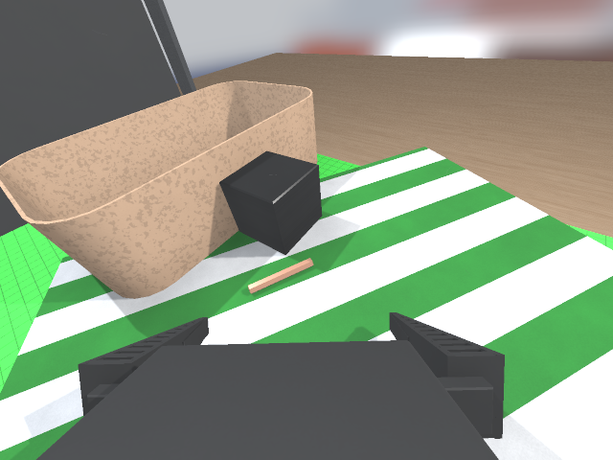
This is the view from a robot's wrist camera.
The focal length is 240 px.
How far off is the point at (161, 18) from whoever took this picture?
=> The depth is 1961mm.
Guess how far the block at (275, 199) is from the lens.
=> Estimated at 168mm.
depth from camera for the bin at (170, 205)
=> 170mm, roughly.
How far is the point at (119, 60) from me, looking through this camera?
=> It's about 395mm away.
